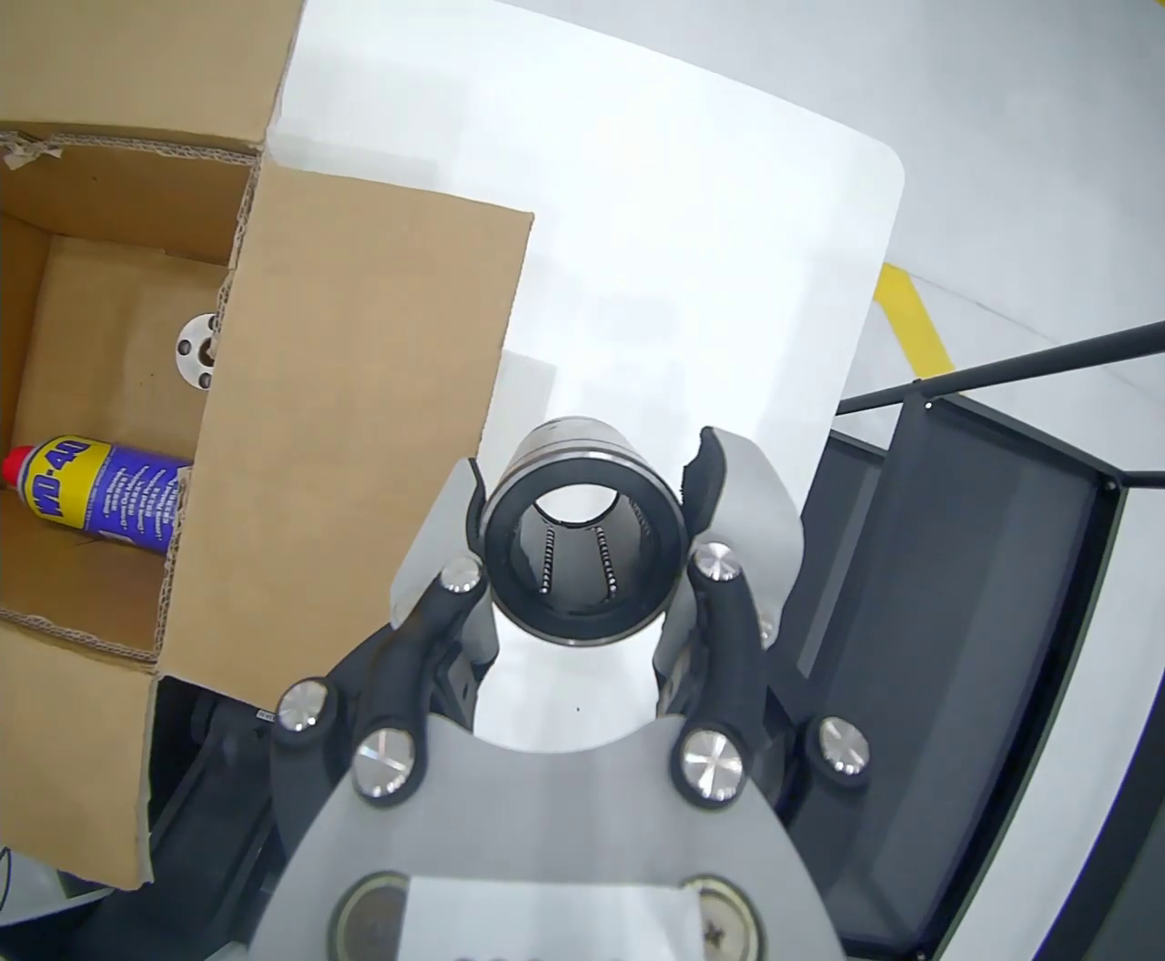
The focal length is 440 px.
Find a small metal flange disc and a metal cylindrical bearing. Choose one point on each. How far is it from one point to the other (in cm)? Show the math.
Small metal flange disc: at (194, 350), depth ~ 30.8 cm
Metal cylindrical bearing: at (584, 537), depth ~ 15.0 cm
Offset in the image plane ~ 29.3 cm
Depth offset = 30.8 - 15.0 = 15.8 cm
Distance = sqrt(offset in the image plane**2 + depth offset**2) = sqrt(29.3**2 + 15.8**2) = 33.3 cm
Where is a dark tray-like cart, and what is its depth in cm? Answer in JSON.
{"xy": [967, 584], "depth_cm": 56.5}
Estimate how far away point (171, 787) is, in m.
0.62
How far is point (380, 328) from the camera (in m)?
0.18
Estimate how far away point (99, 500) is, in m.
0.27
